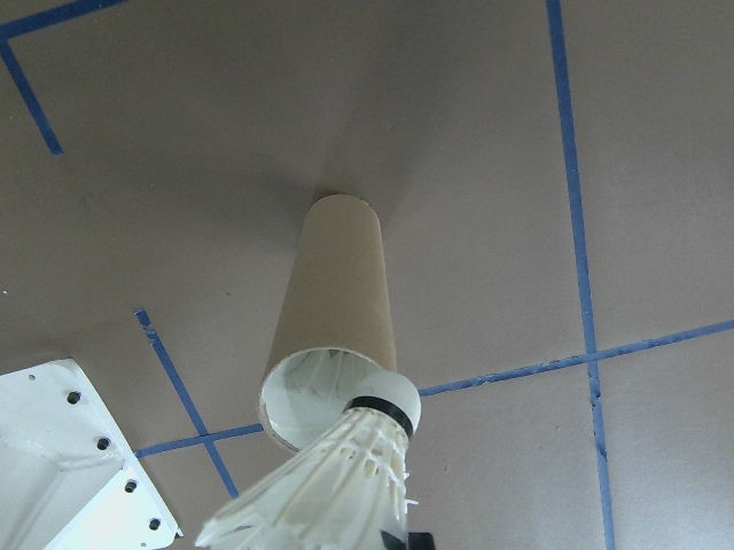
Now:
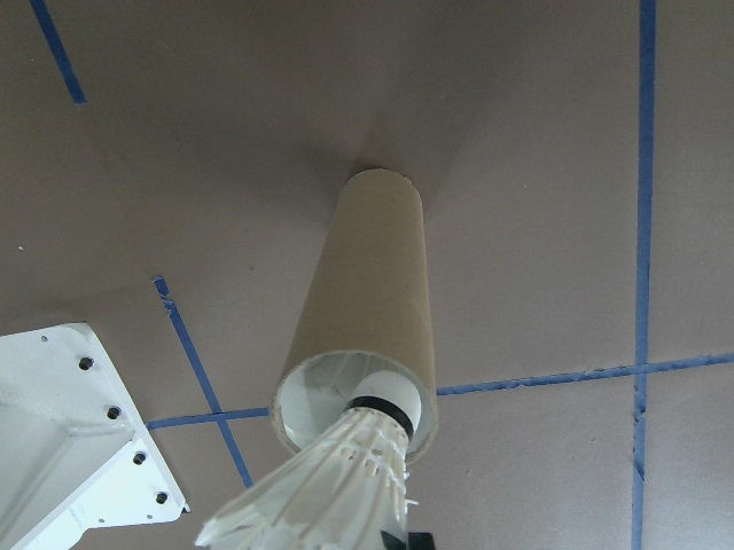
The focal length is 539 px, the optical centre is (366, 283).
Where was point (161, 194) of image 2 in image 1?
[138, 231]
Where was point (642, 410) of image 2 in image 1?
[598, 395]
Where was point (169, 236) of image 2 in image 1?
[148, 270]
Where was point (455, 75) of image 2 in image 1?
[398, 106]
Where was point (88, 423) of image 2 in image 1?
[79, 456]
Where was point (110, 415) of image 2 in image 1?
[100, 446]
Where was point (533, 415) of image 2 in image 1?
[500, 409]
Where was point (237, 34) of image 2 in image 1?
[200, 83]
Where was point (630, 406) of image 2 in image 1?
[586, 392]
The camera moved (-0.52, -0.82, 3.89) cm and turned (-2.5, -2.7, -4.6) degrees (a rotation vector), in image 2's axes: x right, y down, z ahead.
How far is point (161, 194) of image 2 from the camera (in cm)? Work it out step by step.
In image 1: (138, 231)
Lens distortion: small
Without the rotation = (138, 231) rotated by (2.5, 2.7, 4.6) degrees = (172, 191)
Disparity in x = 172 - 161 = 11 px
Pixels from centre = 172 - 366 = -194 px
Depth = (focal length * move right - pixels from centre * move ahead) / disparity = (539 * (-0.52) - (-194) * 3.89) / 11 = (-280.28 - (-754.66)) / 11 = 474.38 / 11 = 43.1 cm
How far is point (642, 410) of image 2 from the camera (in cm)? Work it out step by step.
In image 1: (598, 395)
Lens distortion: small
Without the rotation = (598, 395) rotated by (2.5, 2.7, 4.6) degrees = (617, 392)
Disparity in x = 617 - 642 = -25 px
Pixels from centre = 617 - 366 = 251 px
Depth = (focal length * move right - pixels from centre * move ahead) / disparity = (539 * (-0.52) - 251 * 3.89) / (-25) = (-280.28 - 976.39) / (-25) = -1256.67 / (-25) = 50.3 cm
